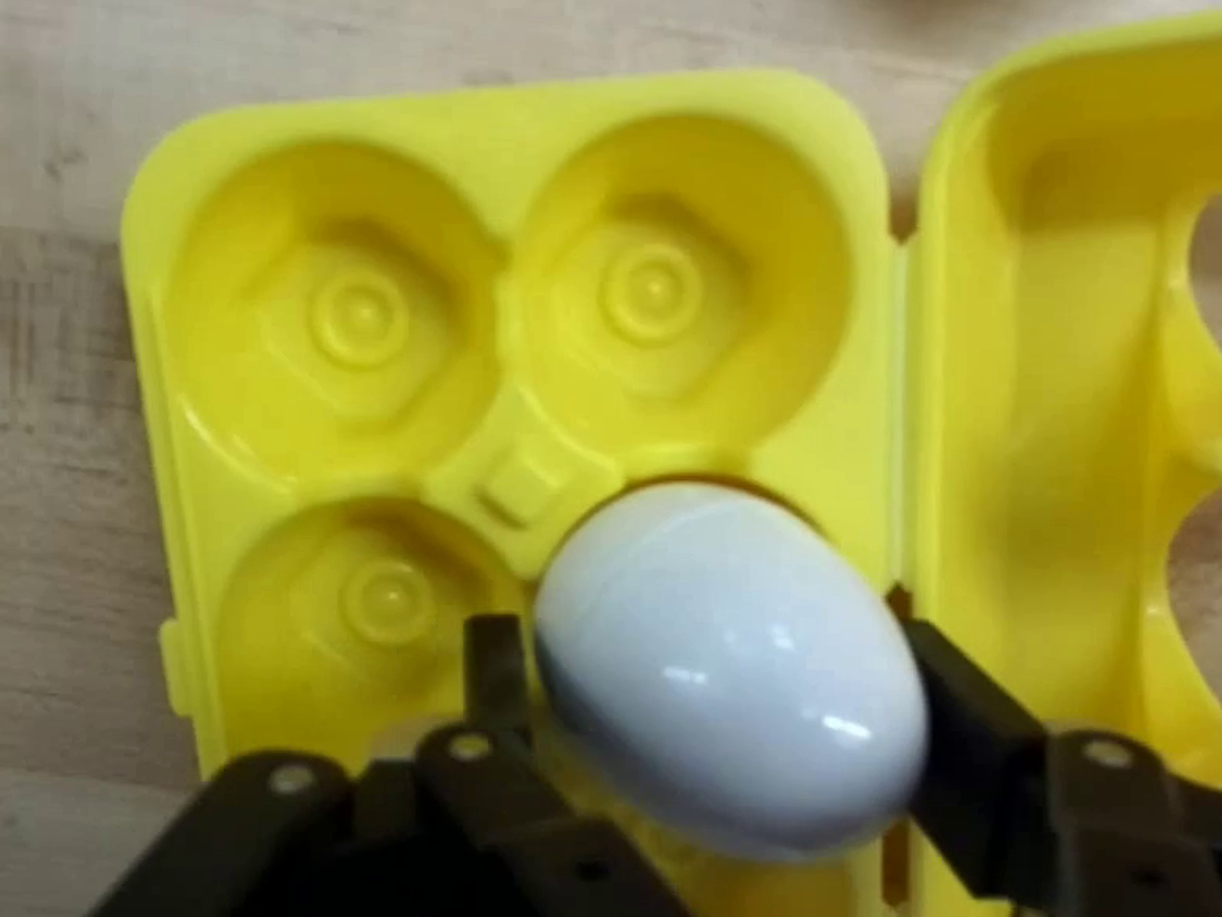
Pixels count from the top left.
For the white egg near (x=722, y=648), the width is 5.4 cm.
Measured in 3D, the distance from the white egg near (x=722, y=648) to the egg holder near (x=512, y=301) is 5.7 cm.
